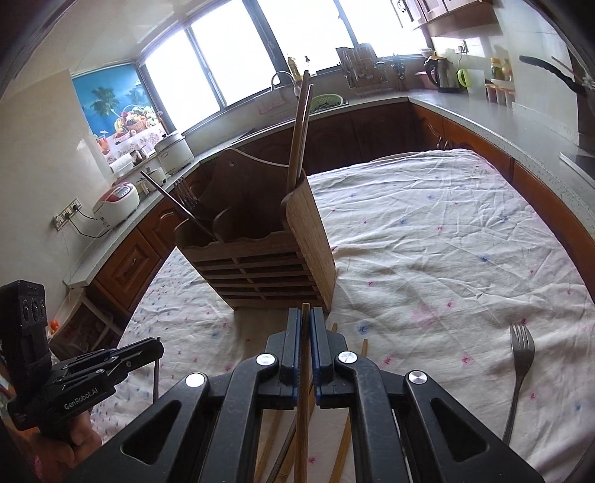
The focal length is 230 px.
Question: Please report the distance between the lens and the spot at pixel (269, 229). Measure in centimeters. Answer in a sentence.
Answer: In this image, the depth of the spot at pixel (269, 229) is roughly 24.3 cm.

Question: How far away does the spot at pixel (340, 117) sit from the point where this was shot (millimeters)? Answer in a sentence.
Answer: The z-distance from the camera to the spot at pixel (340, 117) is 1111 mm.

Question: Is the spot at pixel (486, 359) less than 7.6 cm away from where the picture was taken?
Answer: no

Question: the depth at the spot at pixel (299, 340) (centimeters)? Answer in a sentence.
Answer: The depth of the spot at pixel (299, 340) is 9.5 cm.

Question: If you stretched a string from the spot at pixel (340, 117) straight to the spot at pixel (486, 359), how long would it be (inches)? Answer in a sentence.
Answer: The distance of the spot at pixel (340, 117) from the spot at pixel (486, 359) is about 51.3 in.

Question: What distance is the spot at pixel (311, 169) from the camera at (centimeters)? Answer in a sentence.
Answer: The camera sees the spot at pixel (311, 169) at a depth of 137.2 cm.

